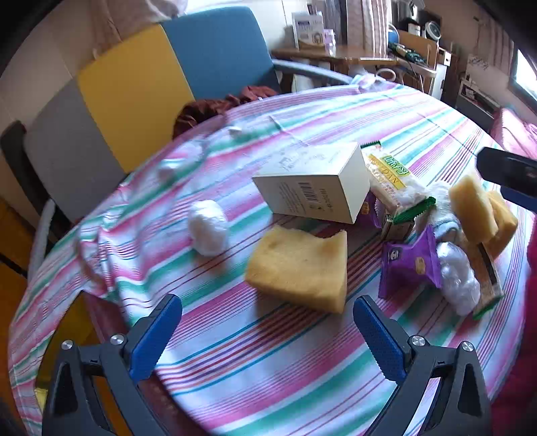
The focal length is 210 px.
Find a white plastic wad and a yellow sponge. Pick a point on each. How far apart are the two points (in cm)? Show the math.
White plastic wad: pixel (208, 227), depth ≈ 18.9 cm
Yellow sponge: pixel (299, 267), depth ≈ 14.4 cm
Offset in the image plane ≈ 8.3 cm
Depth offset = 18.9 − 14.4 = 4.5 cm
Straight-line distance = √(offset in the image plane² + depth offset²) = √(8.3² + 4.5²) = 9.4 cm
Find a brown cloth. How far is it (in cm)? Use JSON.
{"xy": [215, 107], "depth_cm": 44.9}
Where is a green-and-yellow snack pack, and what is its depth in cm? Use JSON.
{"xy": [393, 178], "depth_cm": 16.6}
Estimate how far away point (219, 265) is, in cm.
20.0
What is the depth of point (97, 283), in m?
0.206
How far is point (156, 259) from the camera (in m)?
0.214
